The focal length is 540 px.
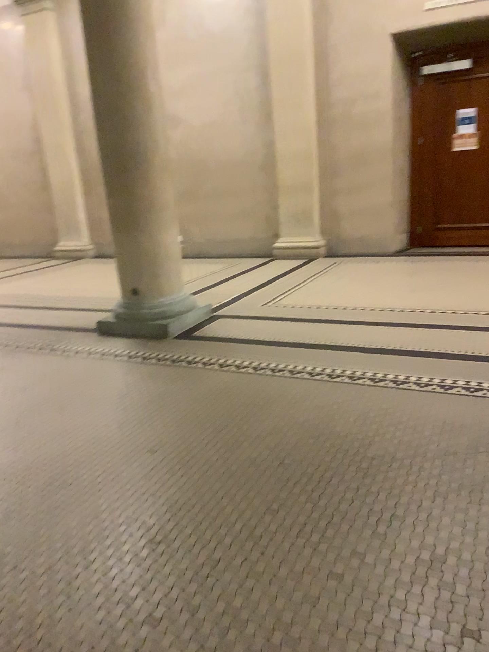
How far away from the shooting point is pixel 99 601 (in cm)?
164

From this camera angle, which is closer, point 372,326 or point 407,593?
point 407,593

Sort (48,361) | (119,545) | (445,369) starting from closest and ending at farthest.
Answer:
1. (119,545)
2. (445,369)
3. (48,361)

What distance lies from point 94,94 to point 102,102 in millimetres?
100

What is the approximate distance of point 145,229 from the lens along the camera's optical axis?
439 cm

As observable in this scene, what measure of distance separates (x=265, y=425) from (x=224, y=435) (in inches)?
8.7

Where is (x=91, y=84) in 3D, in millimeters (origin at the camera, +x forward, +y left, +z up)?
(4035, 1128, 1746)

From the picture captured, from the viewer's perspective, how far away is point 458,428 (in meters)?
2.51

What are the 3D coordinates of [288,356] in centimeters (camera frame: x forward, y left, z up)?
(368, -30, -26)

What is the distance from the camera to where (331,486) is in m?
2.14

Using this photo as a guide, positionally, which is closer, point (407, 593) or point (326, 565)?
point (407, 593)

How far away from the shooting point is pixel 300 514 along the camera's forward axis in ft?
6.49

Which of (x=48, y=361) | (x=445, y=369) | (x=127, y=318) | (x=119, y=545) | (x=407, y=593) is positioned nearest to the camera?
(x=407, y=593)

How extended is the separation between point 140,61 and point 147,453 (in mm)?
2950

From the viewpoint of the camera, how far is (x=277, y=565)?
1729mm

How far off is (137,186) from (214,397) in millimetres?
1956

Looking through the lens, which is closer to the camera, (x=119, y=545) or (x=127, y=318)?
(x=119, y=545)

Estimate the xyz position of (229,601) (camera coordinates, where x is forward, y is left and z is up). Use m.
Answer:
(1.60, 0.04, -0.83)

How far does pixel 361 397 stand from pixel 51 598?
1.85 metres

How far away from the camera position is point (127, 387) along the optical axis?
3.37m

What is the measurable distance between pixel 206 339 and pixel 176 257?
0.84 m

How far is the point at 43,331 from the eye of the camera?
4652 millimetres

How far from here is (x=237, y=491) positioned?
85.0 inches
